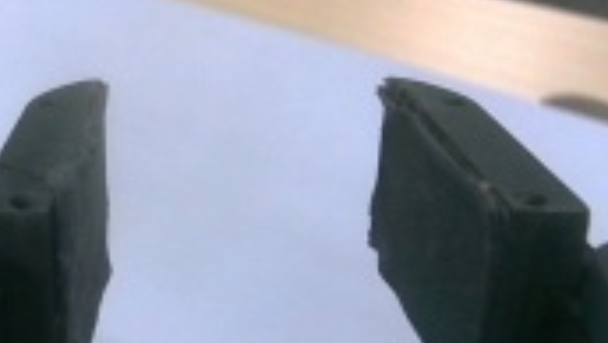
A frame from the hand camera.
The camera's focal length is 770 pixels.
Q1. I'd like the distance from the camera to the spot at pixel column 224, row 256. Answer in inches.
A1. It's roughly 11.4 in from the lens.

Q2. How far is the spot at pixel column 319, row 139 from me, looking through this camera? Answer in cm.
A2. Looks like 32.6 cm.

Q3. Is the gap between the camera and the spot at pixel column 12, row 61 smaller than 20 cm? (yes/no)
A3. No

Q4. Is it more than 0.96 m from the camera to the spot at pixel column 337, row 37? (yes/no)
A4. No

